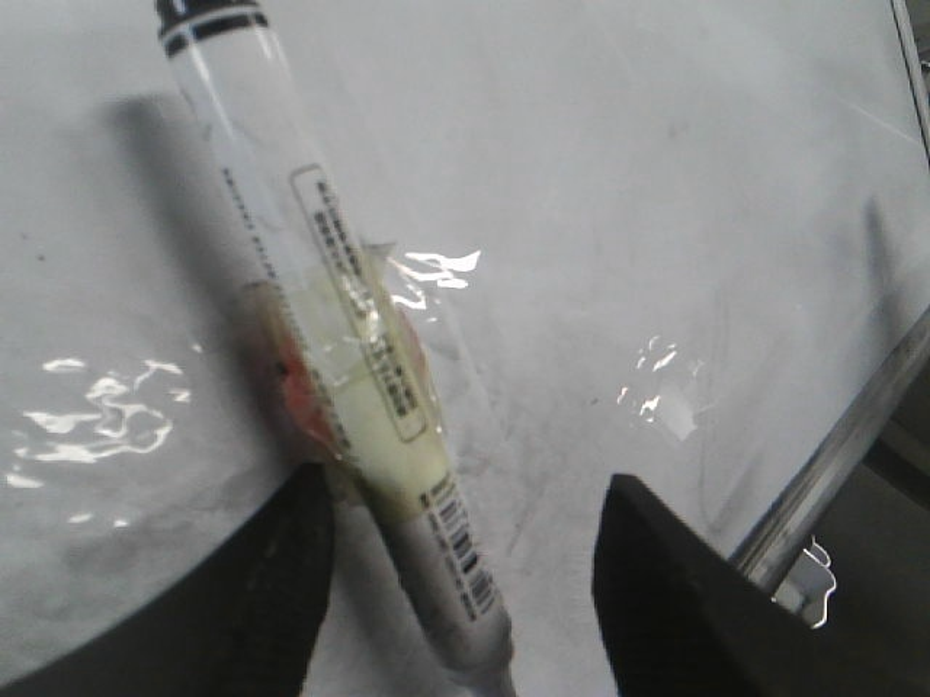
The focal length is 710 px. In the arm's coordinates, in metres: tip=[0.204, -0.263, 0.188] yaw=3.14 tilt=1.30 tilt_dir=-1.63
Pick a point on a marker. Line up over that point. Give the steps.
Marker: at (221, 44)
Spot straight below the gripper: (463, 523)
Error right in the picture ≈ -0.046 m
Error up in the picture ≈ 0.024 m
Picture right, in the arm's axes = (cos(yaw), sin(yaw)) = (cos(3.14), sin(3.14)) = (-1.000, 0.002)
Picture up, in the arm's axes = (-sin(yaw), cos(yaw)) = (-0.002, -1.000)
Move = error right × picture right + error up × picture up = -0.046 × (-1.000, 0.002) + 0.024 × (-0.002, -1.000) = (0.046, -0.024) m
Goal = tip + move = (0.204, -0.263) + (0.046, -0.024) = (0.250, -0.287) m
Distance to move = √(0.046² + (-0.024)²) = 0.052 m
Lined up to begin with (within 0.02 m)? 0.052 ≥ 0.02, so no
